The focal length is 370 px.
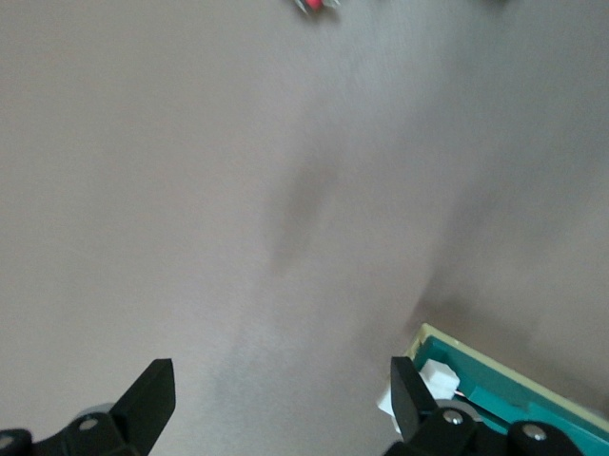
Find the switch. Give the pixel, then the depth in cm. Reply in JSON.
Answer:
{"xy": [504, 393], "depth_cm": 17.3}

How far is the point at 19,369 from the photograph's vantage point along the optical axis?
0.265m

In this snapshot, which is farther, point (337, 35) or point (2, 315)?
point (2, 315)

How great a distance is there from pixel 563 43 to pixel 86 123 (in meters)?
0.271

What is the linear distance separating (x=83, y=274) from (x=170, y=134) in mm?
113

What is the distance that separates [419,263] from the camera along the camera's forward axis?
208 mm

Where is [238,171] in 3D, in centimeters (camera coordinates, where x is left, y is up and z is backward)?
(4.0, 3.4, -21.7)

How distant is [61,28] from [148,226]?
13.1cm

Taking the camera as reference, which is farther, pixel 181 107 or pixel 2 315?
pixel 2 315

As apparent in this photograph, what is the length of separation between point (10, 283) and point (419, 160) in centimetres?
28.4

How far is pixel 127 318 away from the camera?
0.244 meters

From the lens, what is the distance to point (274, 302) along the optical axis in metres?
0.225

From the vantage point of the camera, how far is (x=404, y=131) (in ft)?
0.653

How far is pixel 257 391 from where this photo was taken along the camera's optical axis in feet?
0.774

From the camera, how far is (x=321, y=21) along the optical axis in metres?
0.197

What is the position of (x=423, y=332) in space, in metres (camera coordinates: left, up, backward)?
(-0.066, -0.059, -0.208)

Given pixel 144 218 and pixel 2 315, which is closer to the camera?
pixel 144 218

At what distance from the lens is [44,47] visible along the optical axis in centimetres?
22.5
